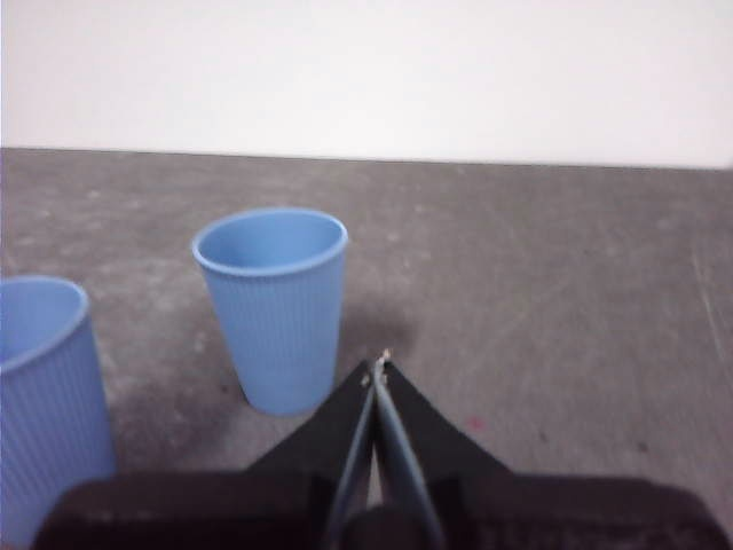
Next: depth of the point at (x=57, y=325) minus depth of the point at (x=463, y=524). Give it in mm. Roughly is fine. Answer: about 188 millimetres
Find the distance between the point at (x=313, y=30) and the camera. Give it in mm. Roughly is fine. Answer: about 698 millimetres
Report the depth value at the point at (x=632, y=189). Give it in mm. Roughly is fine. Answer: about 621 millimetres
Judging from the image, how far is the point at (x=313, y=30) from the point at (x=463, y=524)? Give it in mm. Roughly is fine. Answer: about 738 millimetres
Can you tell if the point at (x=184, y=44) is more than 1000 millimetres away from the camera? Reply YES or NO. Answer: NO
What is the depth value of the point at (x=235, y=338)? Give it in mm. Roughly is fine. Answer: about 281 millimetres
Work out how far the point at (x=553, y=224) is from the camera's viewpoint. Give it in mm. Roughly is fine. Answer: about 540 millimetres
